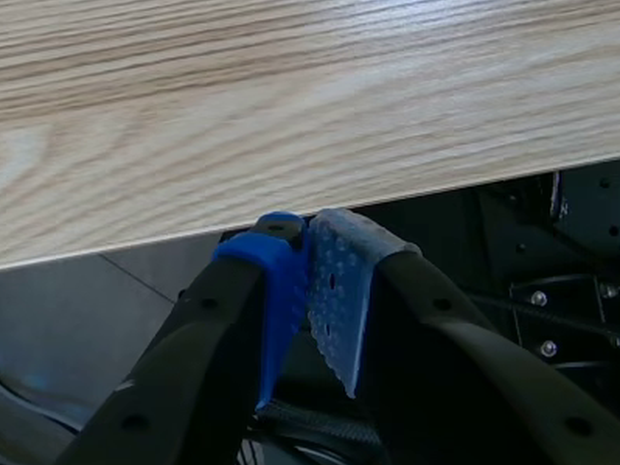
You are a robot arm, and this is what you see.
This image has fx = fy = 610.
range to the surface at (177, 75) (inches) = 6.1
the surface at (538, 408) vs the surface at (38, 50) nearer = surface at (538, 408)
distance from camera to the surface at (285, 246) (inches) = 4.3
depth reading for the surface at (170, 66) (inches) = 6.1
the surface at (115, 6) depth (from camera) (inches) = 6.0
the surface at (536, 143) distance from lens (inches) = 6.4
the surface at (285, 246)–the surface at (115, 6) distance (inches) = 3.5
